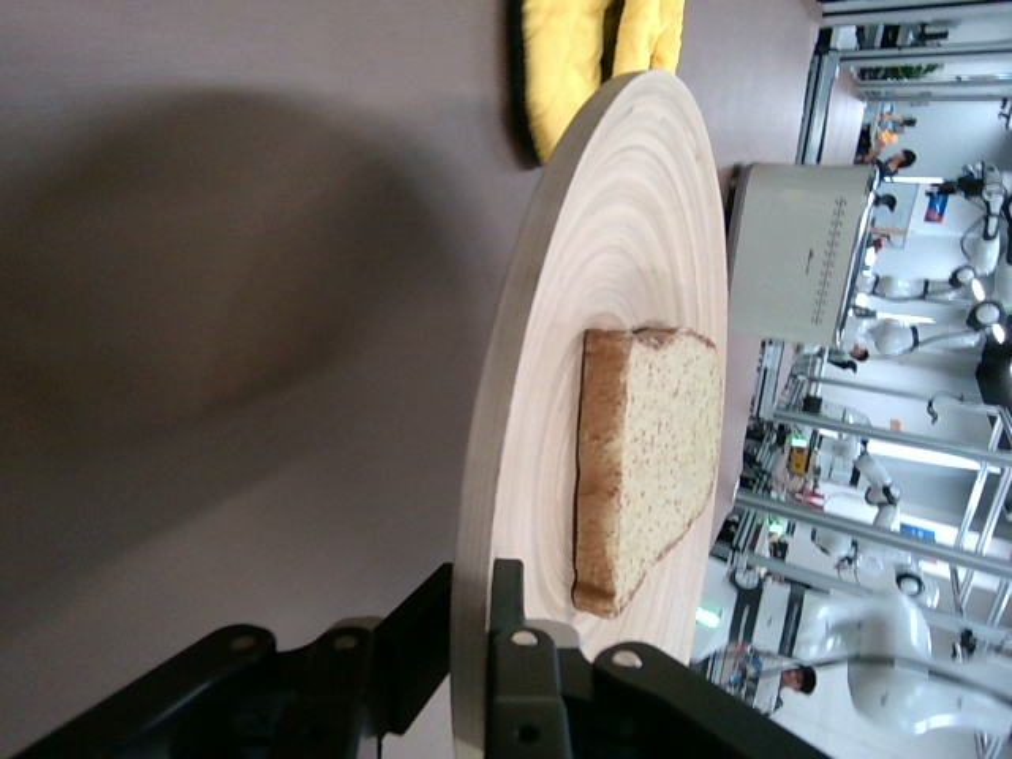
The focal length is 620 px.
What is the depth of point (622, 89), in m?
0.182
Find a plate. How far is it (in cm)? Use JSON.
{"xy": [633, 237], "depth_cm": 23.9}
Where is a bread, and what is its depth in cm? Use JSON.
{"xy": [649, 451], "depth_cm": 24.2}
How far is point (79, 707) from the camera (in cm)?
18.8
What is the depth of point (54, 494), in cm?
17.0
